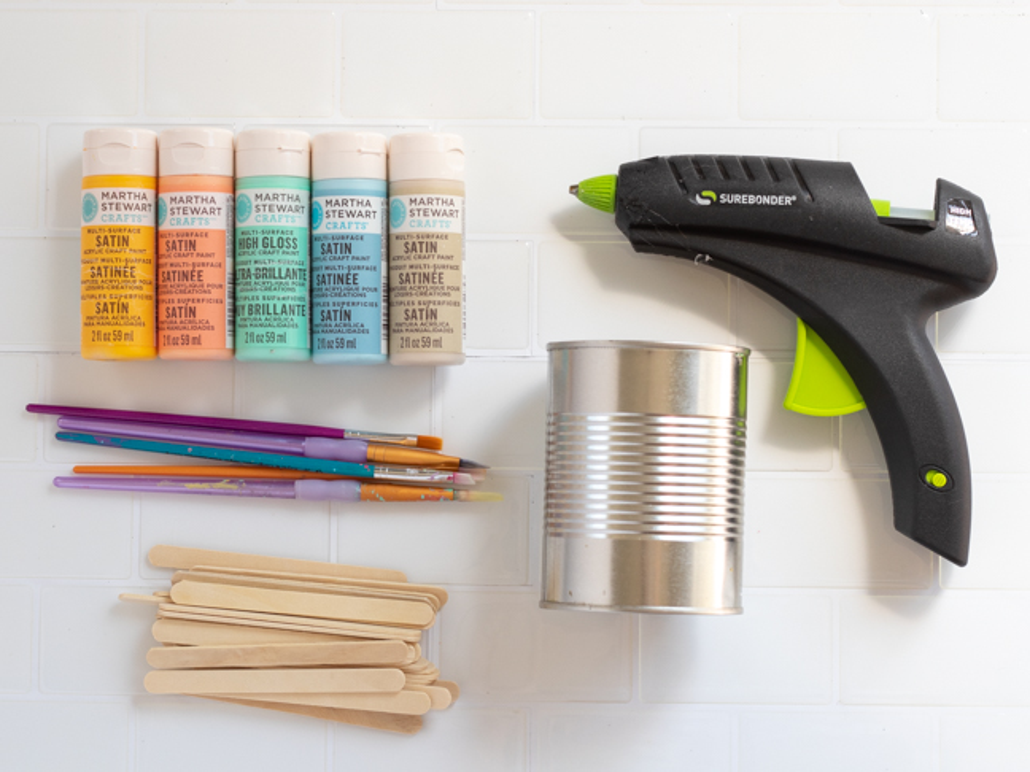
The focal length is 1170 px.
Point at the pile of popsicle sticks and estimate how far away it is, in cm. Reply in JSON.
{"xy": [296, 639], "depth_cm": 52.2}
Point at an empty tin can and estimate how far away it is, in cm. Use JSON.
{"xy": [646, 477], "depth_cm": 47.8}
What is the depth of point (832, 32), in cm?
54.5
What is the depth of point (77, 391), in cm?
54.7
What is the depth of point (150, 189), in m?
0.520
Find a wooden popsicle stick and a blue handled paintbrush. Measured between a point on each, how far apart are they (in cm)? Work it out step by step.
Wooden popsicle stick: at (280, 656), depth ≈ 51.6 cm
Blue handled paintbrush: at (271, 458), depth ≈ 52.9 cm
Offset in the image plane ≈ 8.7 cm
Depth offset = 52.9 − 51.6 = 1.3 cm
Total distance = √(offset in the image plane² + depth offset²) = √(8.7² + 1.3²) = 8.8 cm
